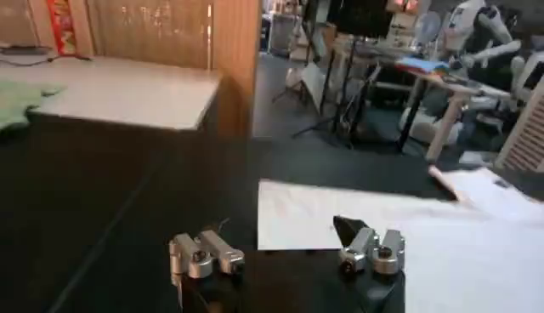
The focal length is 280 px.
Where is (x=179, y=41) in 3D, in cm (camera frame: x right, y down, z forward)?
(-40.8, -52.2, 126.4)

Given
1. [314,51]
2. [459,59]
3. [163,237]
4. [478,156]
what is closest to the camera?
[163,237]

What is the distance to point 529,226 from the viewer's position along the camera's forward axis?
478 mm

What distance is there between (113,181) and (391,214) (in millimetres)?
457

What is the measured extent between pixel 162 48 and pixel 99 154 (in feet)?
3.028

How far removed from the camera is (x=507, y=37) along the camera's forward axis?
2.476 m

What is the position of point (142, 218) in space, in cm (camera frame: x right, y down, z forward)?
(-17.8, 8.6, 39.0)

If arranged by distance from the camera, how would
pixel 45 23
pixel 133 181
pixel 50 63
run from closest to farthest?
pixel 133 181 < pixel 50 63 < pixel 45 23

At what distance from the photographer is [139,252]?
1.117ft

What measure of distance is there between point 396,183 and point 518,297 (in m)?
0.245

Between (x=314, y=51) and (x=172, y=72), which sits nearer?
(x=172, y=72)

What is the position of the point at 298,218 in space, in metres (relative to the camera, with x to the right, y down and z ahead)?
(0.044, 0.094, 0.429)

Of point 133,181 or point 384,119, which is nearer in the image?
point 133,181

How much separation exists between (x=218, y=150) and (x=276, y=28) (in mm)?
7049

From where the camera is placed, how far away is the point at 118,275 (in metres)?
0.310

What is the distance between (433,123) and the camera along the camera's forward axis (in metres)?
2.810

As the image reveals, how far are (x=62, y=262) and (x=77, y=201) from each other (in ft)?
0.367

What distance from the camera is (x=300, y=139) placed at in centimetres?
270.2

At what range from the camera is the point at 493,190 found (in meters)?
0.577

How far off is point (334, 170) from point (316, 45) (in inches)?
153.60

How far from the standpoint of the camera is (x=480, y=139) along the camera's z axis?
10.306 feet

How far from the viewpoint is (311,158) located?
1.966 ft

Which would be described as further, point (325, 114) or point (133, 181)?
point (325, 114)
